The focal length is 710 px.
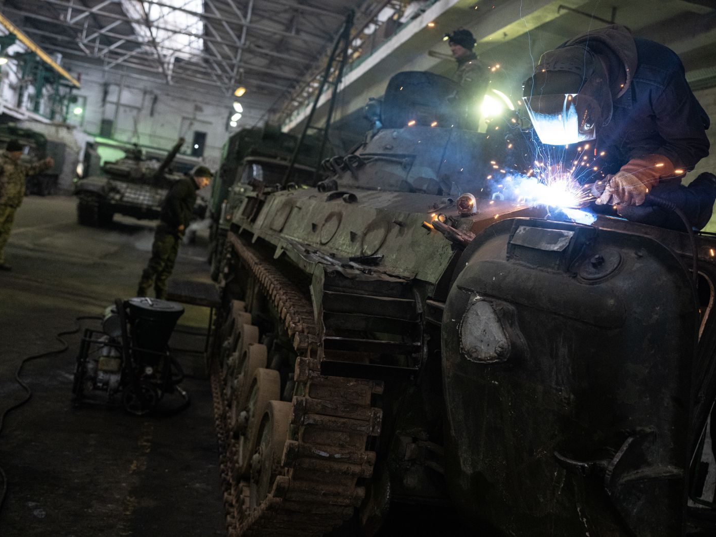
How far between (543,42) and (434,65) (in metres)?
3.28

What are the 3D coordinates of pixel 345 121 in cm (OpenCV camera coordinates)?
(-37, -431, 2068)

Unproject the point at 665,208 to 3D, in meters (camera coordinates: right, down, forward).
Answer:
(1.34, -0.26, 3.05)

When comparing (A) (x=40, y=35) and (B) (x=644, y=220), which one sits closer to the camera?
(B) (x=644, y=220)

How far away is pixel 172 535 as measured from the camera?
12.4 ft

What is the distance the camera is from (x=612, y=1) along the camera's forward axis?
24.1ft

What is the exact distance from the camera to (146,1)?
24.0 meters

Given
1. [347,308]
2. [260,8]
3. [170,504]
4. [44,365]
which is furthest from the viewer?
[260,8]

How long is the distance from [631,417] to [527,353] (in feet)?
1.22

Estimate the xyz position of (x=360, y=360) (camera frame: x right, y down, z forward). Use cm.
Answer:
(1, 38, 291)

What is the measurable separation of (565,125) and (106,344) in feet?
12.8

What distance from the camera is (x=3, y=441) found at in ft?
14.8

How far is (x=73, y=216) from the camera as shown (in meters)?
22.5

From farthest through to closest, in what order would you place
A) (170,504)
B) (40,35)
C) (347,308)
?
(40,35), (170,504), (347,308)

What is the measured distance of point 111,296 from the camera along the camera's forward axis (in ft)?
33.4

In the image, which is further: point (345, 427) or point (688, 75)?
point (688, 75)

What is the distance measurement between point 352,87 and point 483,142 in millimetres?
12649

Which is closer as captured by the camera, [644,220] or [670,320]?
[670,320]

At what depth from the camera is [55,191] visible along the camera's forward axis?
32.5 meters

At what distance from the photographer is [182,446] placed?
5.15 m

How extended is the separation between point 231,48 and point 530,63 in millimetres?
22958

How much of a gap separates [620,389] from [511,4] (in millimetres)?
8082

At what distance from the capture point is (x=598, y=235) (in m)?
2.32
